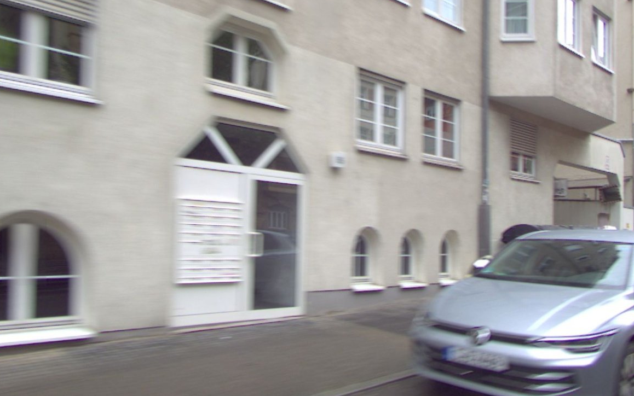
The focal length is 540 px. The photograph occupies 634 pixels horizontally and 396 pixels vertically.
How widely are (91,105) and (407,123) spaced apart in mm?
5621

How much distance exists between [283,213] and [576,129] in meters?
9.32

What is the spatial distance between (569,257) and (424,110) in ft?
17.7

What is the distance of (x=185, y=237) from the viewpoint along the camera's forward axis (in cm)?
680

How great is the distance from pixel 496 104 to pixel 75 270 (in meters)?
9.19

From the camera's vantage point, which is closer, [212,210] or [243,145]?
[212,210]

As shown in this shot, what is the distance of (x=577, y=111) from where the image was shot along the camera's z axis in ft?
43.1

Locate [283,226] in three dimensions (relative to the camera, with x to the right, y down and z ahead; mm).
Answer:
(-561, 466, 9042)

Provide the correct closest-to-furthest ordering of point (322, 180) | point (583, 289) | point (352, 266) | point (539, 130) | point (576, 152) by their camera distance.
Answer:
point (583, 289), point (322, 180), point (352, 266), point (539, 130), point (576, 152)

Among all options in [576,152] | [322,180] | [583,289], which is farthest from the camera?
[576,152]

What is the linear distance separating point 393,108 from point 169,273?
5.26 metres

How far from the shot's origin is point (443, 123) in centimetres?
1155

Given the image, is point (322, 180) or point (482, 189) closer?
point (322, 180)

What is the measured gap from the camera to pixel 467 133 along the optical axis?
11.1 meters

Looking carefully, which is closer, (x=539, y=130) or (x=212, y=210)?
(x=212, y=210)

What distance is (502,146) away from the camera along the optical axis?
471 inches

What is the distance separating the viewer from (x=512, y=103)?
12324 mm

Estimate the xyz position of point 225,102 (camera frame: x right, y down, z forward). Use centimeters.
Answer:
(-123, -122, 729)

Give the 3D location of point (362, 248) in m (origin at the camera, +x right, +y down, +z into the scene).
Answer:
(0.79, 0.85, 9.58)

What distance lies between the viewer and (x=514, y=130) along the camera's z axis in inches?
493

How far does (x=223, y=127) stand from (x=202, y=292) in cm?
278

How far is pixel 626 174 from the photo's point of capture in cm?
1669

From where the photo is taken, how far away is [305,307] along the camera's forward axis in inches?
319
